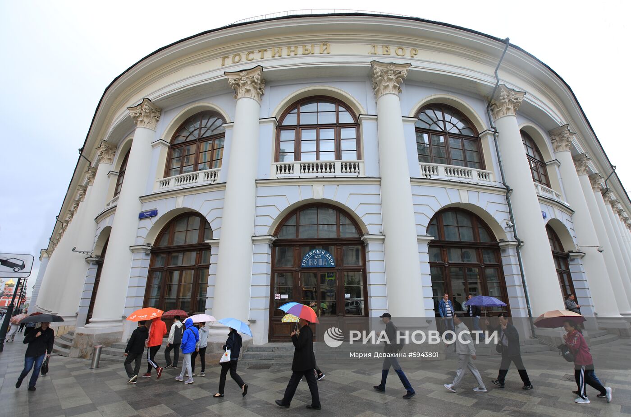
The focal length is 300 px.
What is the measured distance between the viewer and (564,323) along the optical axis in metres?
6.16

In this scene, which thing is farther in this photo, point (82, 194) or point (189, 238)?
point (82, 194)

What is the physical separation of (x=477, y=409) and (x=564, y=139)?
1903 centimetres

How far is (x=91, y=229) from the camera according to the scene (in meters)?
18.2

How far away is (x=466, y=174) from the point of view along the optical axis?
1390cm

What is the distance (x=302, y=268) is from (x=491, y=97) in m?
12.9

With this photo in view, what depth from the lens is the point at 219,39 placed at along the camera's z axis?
14625 millimetres

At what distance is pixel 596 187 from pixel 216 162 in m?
26.3

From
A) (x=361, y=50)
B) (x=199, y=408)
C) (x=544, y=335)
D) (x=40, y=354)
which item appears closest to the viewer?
(x=199, y=408)

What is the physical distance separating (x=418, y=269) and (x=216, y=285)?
24.7ft

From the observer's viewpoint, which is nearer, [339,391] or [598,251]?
[339,391]

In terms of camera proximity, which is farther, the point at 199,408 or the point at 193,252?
the point at 193,252

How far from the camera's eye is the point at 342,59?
13812mm

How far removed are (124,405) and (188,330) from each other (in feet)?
6.58

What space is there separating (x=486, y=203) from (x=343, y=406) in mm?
11165

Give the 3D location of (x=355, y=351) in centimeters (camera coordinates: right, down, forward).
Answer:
(137, 485, 1014)

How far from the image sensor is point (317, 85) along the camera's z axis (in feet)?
47.0

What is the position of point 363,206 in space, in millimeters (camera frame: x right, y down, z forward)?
(1968, -65, 12258)

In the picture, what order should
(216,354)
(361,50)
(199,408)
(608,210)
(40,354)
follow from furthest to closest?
(608,210) → (361,50) → (216,354) → (40,354) → (199,408)

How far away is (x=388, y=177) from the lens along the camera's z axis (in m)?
12.0

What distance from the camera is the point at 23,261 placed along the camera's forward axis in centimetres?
609

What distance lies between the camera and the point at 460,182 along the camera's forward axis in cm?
1304

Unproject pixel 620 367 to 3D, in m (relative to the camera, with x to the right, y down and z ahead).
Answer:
(8.88, 4.61, 8.70)
